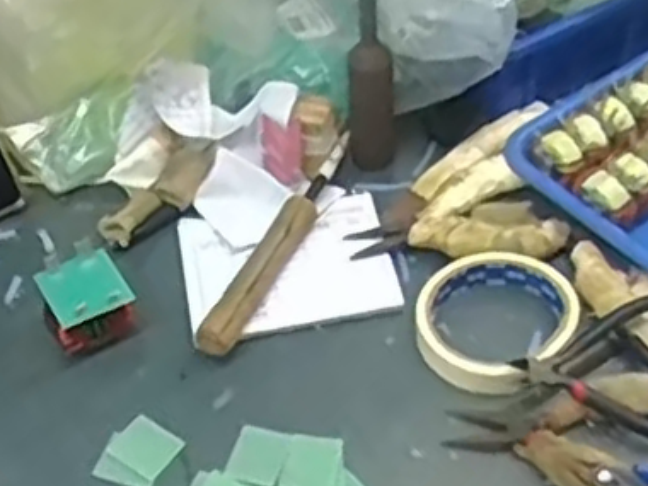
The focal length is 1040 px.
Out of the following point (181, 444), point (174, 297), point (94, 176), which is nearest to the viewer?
point (181, 444)

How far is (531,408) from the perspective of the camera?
0.57 meters

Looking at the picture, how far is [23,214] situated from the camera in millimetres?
714

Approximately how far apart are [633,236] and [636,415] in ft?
0.44

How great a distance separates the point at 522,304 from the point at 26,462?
0.31 meters

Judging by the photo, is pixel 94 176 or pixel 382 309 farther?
pixel 94 176

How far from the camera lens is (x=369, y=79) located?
26.60 inches

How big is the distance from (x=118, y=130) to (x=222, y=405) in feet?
0.73

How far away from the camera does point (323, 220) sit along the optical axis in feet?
2.23

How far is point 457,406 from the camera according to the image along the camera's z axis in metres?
0.59

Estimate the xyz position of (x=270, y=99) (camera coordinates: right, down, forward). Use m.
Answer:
(-0.036, -0.094, 0.689)

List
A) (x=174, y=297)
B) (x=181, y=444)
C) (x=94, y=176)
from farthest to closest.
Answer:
1. (x=94, y=176)
2. (x=174, y=297)
3. (x=181, y=444)

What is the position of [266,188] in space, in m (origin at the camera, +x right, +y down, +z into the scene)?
(-0.038, -0.036, 0.689)

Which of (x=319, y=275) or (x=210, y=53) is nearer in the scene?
(x=319, y=275)

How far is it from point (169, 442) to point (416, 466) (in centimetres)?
14.0

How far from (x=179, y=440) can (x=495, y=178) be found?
0.27 meters

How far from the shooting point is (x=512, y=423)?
1.874ft

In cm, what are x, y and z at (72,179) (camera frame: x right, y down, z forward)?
(-17.5, -4.4, 72.2)

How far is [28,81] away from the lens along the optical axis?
678 millimetres

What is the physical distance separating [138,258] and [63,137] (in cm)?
10.8

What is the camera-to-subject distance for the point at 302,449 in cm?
56.9

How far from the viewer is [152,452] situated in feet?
1.90

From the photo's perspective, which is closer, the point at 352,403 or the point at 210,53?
the point at 352,403
